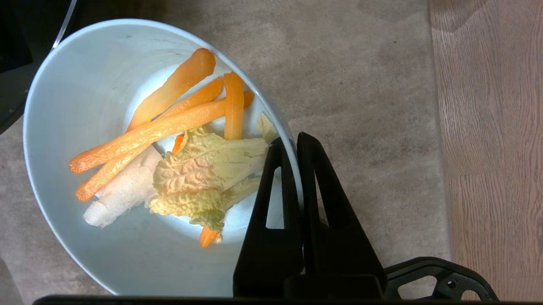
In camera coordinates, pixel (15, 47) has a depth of 32.2 cm.
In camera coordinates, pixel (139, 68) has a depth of 14.0 cm.
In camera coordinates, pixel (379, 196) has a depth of 78.1 cm.
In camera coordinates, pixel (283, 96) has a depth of 75.0 cm.
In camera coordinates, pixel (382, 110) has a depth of 72.8 cm.
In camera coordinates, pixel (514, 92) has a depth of 64.8 cm.
